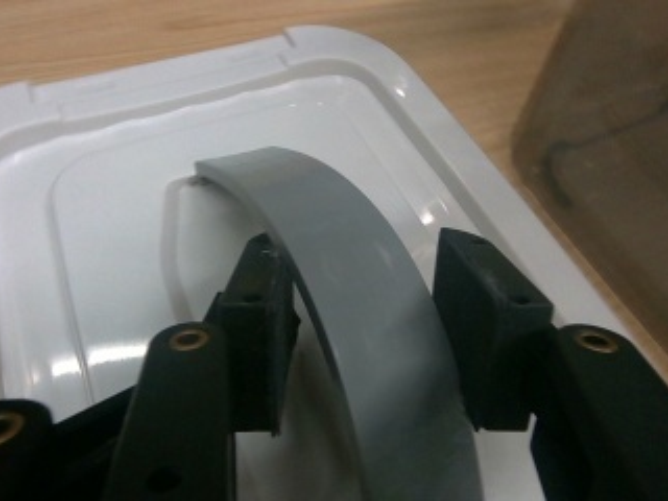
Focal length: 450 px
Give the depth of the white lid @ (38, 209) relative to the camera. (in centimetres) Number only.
13.8

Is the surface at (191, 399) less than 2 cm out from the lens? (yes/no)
No

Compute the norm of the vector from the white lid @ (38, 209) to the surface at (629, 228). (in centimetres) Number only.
19.8

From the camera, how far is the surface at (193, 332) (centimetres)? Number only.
6.9

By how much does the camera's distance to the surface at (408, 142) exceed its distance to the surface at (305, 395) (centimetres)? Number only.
6.7

